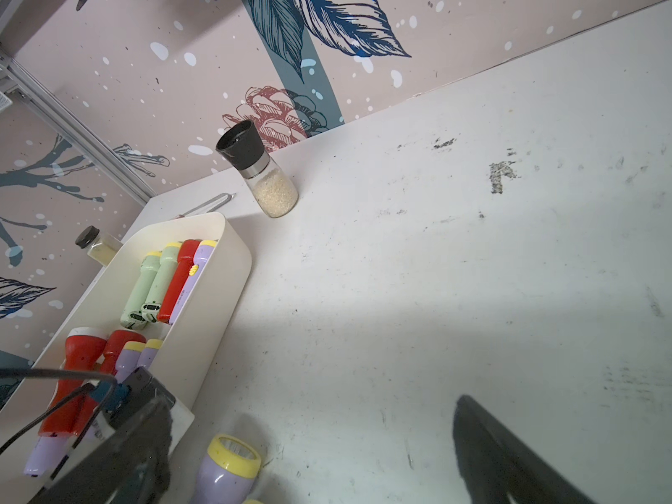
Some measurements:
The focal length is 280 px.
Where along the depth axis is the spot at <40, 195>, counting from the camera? Approx. 594 mm
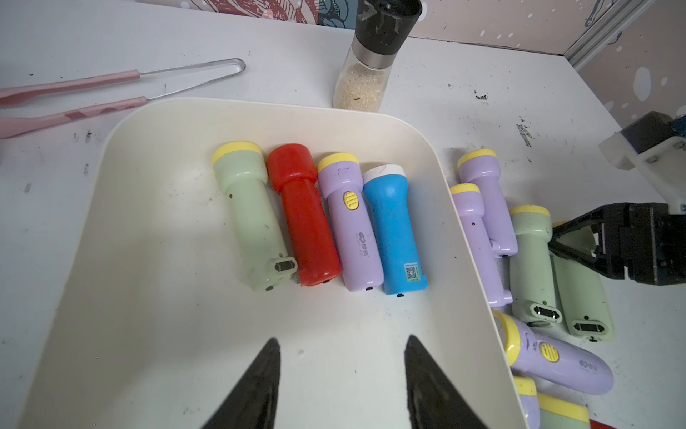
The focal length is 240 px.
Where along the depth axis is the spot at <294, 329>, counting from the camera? Approx. 204 mm
